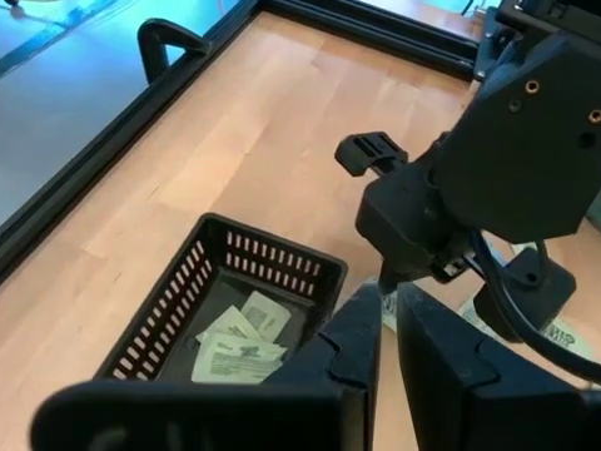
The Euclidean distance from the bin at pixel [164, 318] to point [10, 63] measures 197.8 cm.
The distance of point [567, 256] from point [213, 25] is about 47.1 cm.
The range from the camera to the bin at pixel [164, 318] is 27.8 cm.
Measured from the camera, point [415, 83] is 51.3 cm away.
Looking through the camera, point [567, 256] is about 37.7 cm away.
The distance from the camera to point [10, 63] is 176.2 cm.
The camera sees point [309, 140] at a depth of 43.2 cm.
